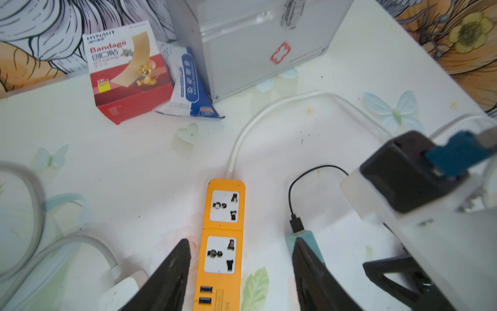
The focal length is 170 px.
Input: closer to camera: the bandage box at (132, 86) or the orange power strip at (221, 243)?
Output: orange power strip
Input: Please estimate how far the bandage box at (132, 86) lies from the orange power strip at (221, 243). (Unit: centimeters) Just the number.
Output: 23.2
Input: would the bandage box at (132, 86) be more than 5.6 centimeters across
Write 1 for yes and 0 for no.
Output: 1
